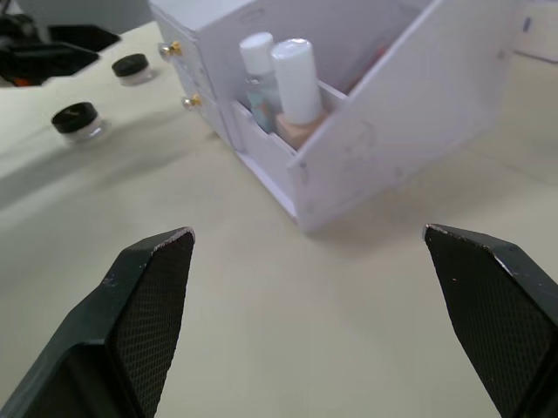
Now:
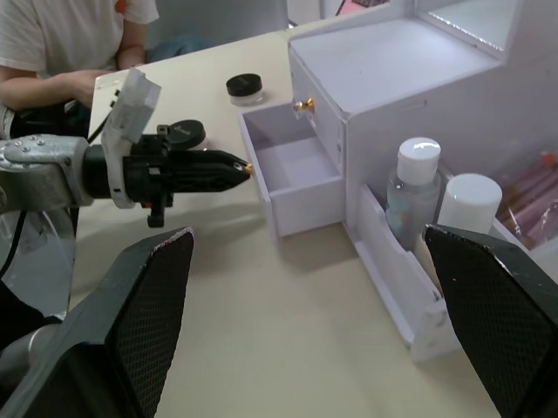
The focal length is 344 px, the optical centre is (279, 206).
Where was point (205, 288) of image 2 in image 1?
[112, 235]
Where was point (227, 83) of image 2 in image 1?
[113, 66]
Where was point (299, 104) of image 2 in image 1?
[165, 48]
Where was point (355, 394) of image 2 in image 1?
[257, 271]
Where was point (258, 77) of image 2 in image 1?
[143, 55]
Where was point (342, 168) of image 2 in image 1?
[211, 91]
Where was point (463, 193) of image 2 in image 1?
[283, 53]
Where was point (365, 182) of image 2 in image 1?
[234, 97]
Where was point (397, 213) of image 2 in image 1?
[257, 107]
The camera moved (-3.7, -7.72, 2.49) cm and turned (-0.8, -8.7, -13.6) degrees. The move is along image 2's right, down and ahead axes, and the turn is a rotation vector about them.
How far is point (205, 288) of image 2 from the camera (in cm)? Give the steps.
Match in image 1: (112, 235)
Lens distortion: small
Without the rotation = (112, 235) rotated by (0.8, 8.7, 13.6) degrees = (171, 197)
Disparity in y = 197 - 288 = -91 px
Pixels from centre = 197 - 206 = -9 px
Depth = (focal length * move down - pixels from centre * move ahead) / disparity = (344 * (-7.72) - (-9) * 2.49) / (-91) = (-2655.68 - (-22.41)) / (-91) = -2633.27 / (-91) = 28.9 cm
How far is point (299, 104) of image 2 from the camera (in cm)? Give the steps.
Match in image 1: (165, 48)
Lens distortion: small
Without the rotation = (165, 48) rotated by (0.8, 8.7, 13.6) degrees = (259, 31)
Disparity in y = 31 - 104 = -73 px
Pixels from centre = 31 - 206 = -175 px
Depth = (focal length * move down - pixels from centre * move ahead) / disparity = (344 * (-7.72) - (-175) * 2.49) / (-73) = (-2655.68 - (-435.75)) / (-73) = -2219.93 / (-73) = 30.4 cm
